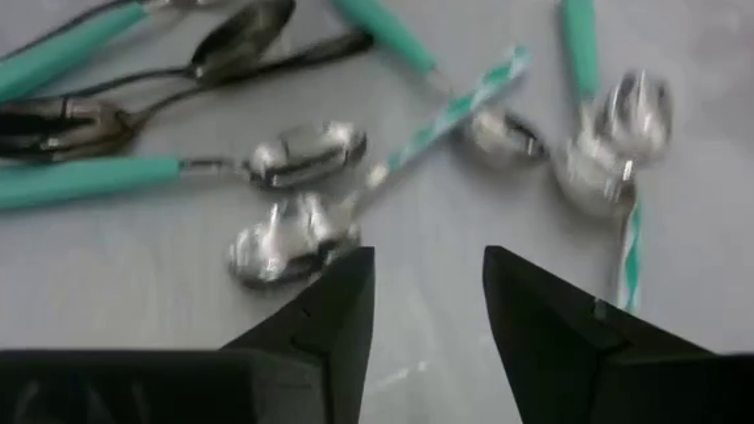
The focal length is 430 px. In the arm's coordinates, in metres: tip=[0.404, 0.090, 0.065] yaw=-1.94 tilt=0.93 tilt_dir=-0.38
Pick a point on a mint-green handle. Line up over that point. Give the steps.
Mint-green handle: pixel (8, 79)
Spot straight below the gripper: (411, 333)
Gap right in the picture ≈ -0.195 m
Gap up in the picture ≈ 0.113 m
Picture right, in the arm's axes = (cos(yaw), sin(yaw)) = (cos(-1.94), sin(-1.94)) = (-0.361, -0.933)
Picture up, in the arm's axes = (-sin(yaw), cos(yaw)) = (0.933, -0.361)
Move = gap right × picture right + gap up × picture up = -0.195 × (-0.361, -0.933) + 0.113 × (0.933, -0.361) = (0.176, 0.141) m
Target = tip + move = (0.404, 0.090) + (0.176, 0.141) = (0.580, 0.231) m
Distance to move = √(0.176² + 0.141²) = 0.226 m
Lined up to begin with (within 0.02 m)? 0.226 ≥ 0.02, so no
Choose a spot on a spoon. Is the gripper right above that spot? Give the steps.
Spoon: pixel (286, 246)
Spot straight below the gripper: (411, 333)
Gap right in the picture ≈ -0.048 m
Gap up in the picture ≈ 0.025 m
Picture right, in the arm's axes = (cos(yaw), sin(yaw)) = (cos(-1.94), sin(-1.94)) = (-0.361, -0.933)
Picture up, in the arm's axes = (-sin(yaw), cos(yaw)) = (0.933, -0.361)
Move = gap right × picture right + gap up × picture up = -0.048 × (-0.361, -0.933) + 0.025 × (0.933, -0.361) = (0.041, 0.036) m
Target = tip + move = (0.404, 0.090) + (0.041, 0.036) = (0.445, 0.126) m
Distance to move = √(0.041² + 0.036²) = 0.055 m
Lined up (within 0.02 m)? 0.055 ≥ 0.02, so no
